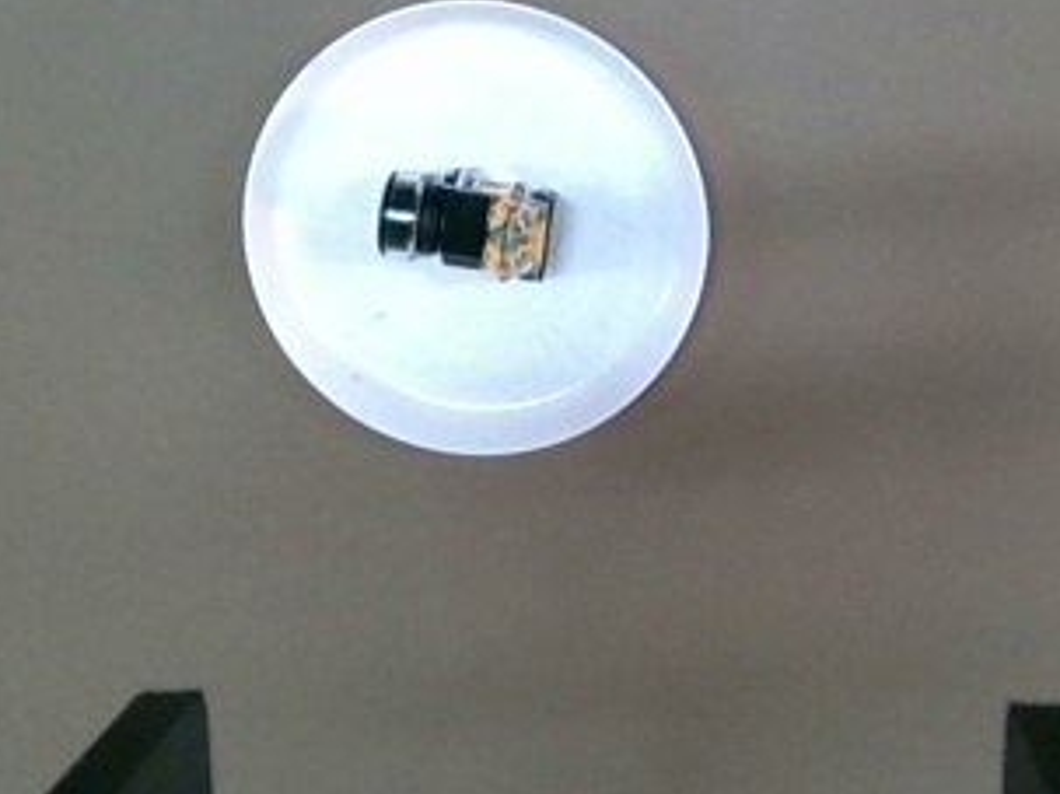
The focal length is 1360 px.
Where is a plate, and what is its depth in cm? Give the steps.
Pixel: (463, 362)
Edge pixels: (243, 227), (708, 227)
Apparent span = 708 − 243 = 465 px
Actual span ≈ 18.5 cm
Depth = focal length × actual span ÷ apparent span = 1360 × 18.5 ÷ 465 = 54.1 cm
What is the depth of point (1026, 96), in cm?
54.6
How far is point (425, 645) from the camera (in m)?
0.592
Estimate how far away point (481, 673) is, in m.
0.595
